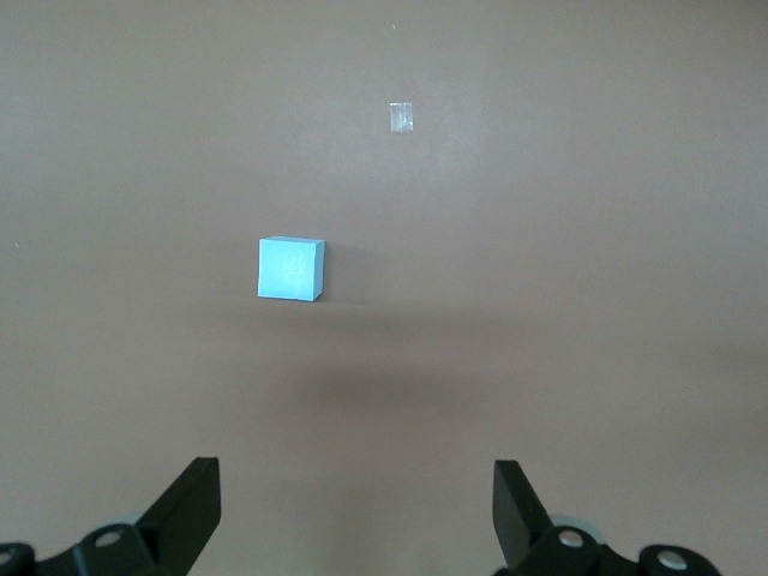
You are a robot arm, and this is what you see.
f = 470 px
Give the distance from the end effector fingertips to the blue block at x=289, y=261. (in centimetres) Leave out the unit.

35

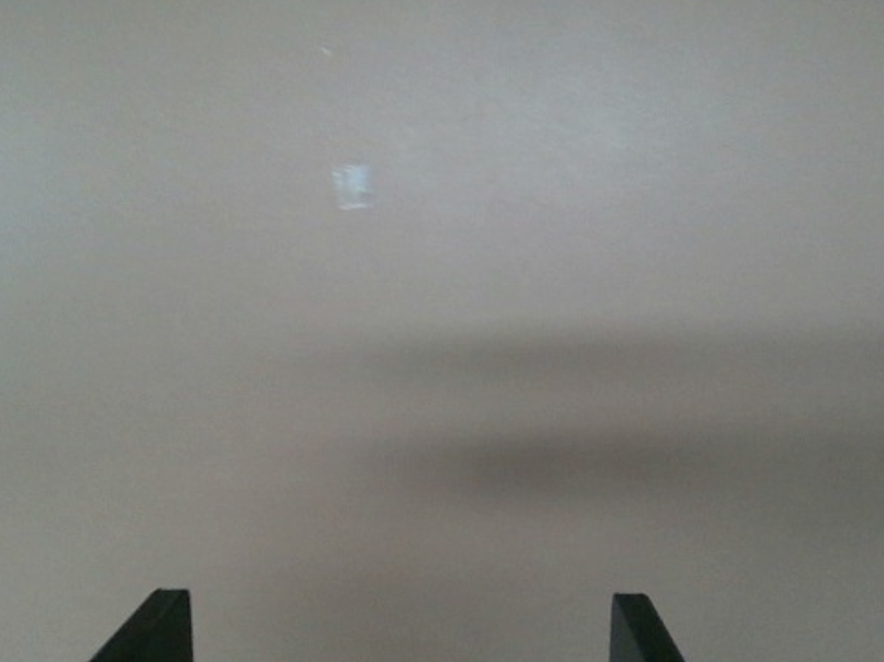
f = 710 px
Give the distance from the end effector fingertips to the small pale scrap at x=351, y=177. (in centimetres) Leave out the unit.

38

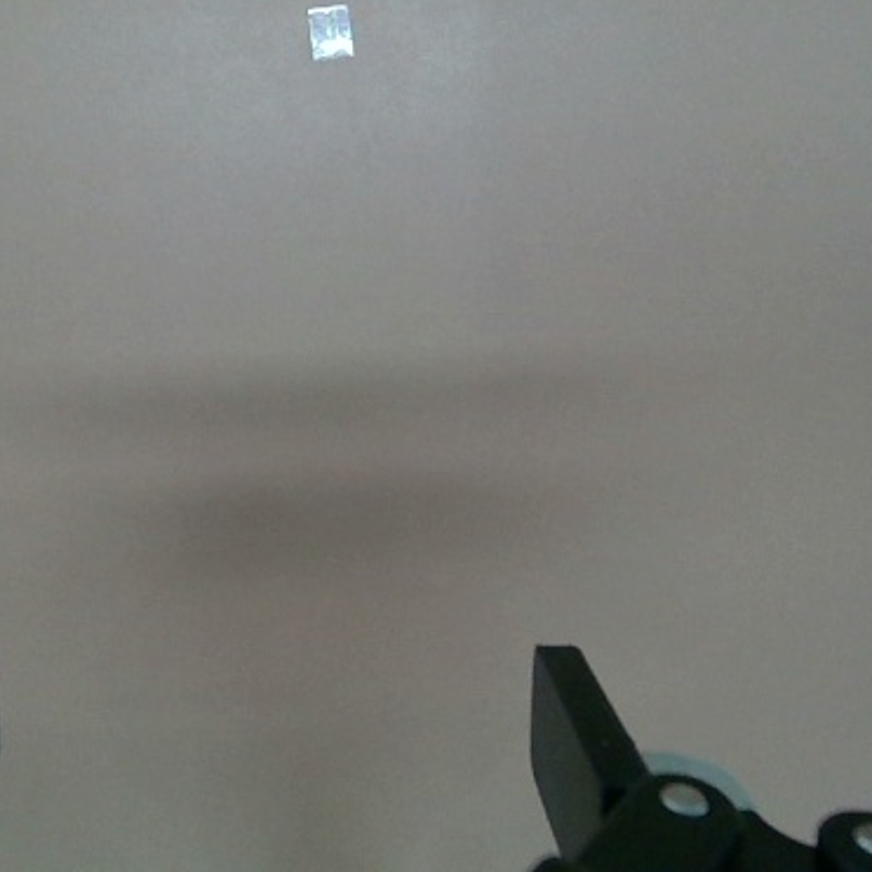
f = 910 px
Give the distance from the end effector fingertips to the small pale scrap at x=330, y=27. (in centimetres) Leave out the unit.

43

